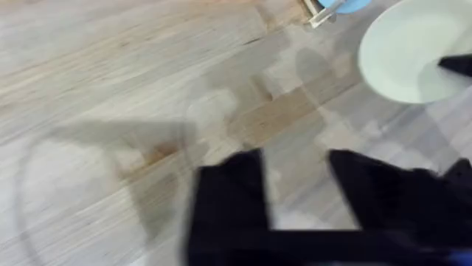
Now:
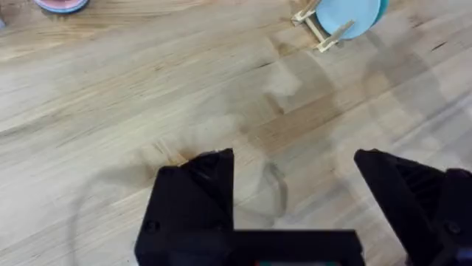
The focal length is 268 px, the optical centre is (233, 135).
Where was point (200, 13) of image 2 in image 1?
out of view
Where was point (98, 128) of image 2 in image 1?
[50, 122]
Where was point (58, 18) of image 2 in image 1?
out of view
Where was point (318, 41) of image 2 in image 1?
[311, 15]
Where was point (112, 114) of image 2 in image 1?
[68, 103]
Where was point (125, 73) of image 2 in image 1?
[81, 50]
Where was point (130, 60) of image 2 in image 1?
[87, 32]
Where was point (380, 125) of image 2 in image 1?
[369, 110]
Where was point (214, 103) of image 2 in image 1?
[194, 88]
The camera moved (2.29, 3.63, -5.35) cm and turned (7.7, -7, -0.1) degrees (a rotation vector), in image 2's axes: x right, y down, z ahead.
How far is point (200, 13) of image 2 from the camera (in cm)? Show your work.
In image 1: out of view, so can't triangulate
Estimated depth ≈ 44.9 cm
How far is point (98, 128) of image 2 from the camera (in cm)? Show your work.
In image 1: (50, 122)
Lens distortion: small
Without the rotation = (50, 122) rotated by (-7.7, 7, 0.1) degrees = (94, 158)
Disparity in y = 158 − 128 = 30 px
Pixels from centre = 158 − 135 = 23 px
Depth = (focal length × move down − pixels from centre × move ahead) / disparity = (268 × 3.63 − 23 × (-5.35)) / 30 = (972.84 − (-123.05)) / 30 = 1095.89 / 30 = 36.5 cm
